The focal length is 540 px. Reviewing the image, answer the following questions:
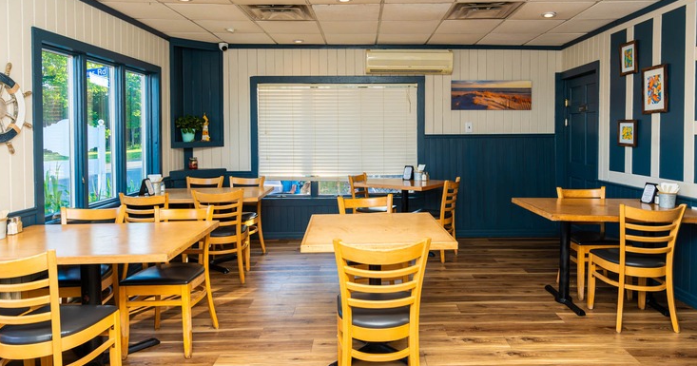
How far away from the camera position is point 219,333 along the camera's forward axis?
3917 mm

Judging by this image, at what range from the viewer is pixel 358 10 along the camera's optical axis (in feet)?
17.8

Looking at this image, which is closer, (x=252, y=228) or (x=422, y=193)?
(x=252, y=228)

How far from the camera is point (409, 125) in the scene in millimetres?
7518

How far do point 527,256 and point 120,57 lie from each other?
4.92 metres

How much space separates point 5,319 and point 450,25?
5.11m

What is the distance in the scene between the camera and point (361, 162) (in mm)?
7560

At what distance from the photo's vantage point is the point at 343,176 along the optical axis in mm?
7522

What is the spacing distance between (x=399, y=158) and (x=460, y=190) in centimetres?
95

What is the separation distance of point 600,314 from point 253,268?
337cm

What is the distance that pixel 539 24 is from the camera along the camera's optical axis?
6.04 metres

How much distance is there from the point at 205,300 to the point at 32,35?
8.16 ft

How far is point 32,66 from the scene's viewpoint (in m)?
4.08

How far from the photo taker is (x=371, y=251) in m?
2.64

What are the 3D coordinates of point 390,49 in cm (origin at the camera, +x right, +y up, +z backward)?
(56, 177, -725)

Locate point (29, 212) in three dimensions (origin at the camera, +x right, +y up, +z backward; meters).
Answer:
(-2.35, -0.22, -4.02)

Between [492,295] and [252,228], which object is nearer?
[492,295]

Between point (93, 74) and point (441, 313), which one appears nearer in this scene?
point (441, 313)

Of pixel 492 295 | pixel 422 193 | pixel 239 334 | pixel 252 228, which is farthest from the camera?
pixel 422 193

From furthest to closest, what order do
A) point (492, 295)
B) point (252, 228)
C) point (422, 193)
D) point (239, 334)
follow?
1. point (422, 193)
2. point (252, 228)
3. point (492, 295)
4. point (239, 334)

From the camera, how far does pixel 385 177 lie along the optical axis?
7.52 m

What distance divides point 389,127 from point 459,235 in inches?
70.4

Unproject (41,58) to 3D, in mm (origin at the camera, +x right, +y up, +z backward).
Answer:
(-2344, 950, -4189)
